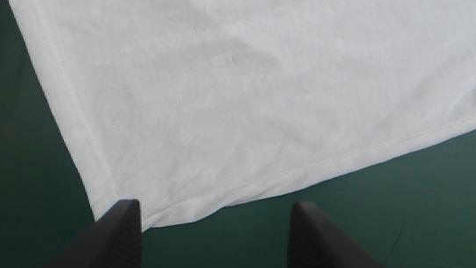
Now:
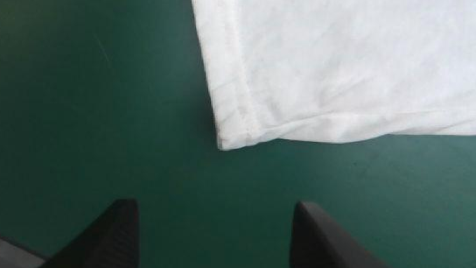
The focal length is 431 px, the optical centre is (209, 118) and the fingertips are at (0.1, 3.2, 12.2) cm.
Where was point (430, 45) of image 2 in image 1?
[235, 137]
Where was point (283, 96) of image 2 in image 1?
[145, 197]
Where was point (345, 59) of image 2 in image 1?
[181, 160]
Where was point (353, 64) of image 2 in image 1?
[188, 162]
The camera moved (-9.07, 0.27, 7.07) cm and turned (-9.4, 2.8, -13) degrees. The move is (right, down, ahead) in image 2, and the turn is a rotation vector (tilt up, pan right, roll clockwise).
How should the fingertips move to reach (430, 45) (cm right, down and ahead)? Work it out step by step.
Same point in image 1: (235, 137)
Lens distortion: small
Corrected for the turn = (235, 137) rotated by (9.4, -2.8, 13) degrees = (217, 70)
Shift in x = 217 − 430 = -213 px
Pixels from centre = 217 − 209 = 8 px
Depth = (focal length × move right − pixels from centre × move ahead) ÷ shift = (431 × (-9.07) − 8 × 7.07) ÷ (-213) = (-3909.17 − 56.56) ÷ (-213) = -3965.73 ÷ (-213) = 18.6 cm
Right of the camera = (x − centre x) × depth ÷ focal length = (430 − 209) × 18.6 ÷ 431 = 9.5 cm
Down from the camera = (y − centre y) × depth ÷ focal length = (45 − 118) × 18.6 ÷ 431 = -3.2 cm
Offset = (right, down, depth) − fingertips = (9.5, -3.2, 18.6) − (0.1, 3.2, 12.2) = (9.4, -6.4, 6.4) cm
If I closed now, would that point be between the fingertips? no
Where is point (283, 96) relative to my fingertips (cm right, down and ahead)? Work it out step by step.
Same point in image 1: (145, 197)
Lens distortion: small
Corrected for the turn = (145, 197) rotated by (9.4, -2.8, 13) degrees = (116, 108)
Shift in x = 116 − 283 = -167 px
Pixels from centre = 116 − 209 = -93 px
Depth = (focal length × move right − pixels from centre × move ahead) ÷ shift = (431 × (-9.07) − (-93) × 7.07) ÷ (-167) = (-3909.17 − (-657.51)) ÷ (-167) = -3251.66 ÷ (-167) = 19.5 cm
Right of the camera = (x − centre x) × depth ÷ focal length = (283 − 209) × 19.5 ÷ 431 = 3.3 cm
Down from the camera = (y − centre y) × depth ÷ focal length = (96 − 118) × 19.5 ÷ 431 = -1.0 cm
Offset = (right, down, depth) − fingertips = (3.3, -1.0, 19.5) − (0.1, 3.2, 12.2) = (3.2, -4.2, 7.3) cm
If I closed now, would that point be between the fingertips? no
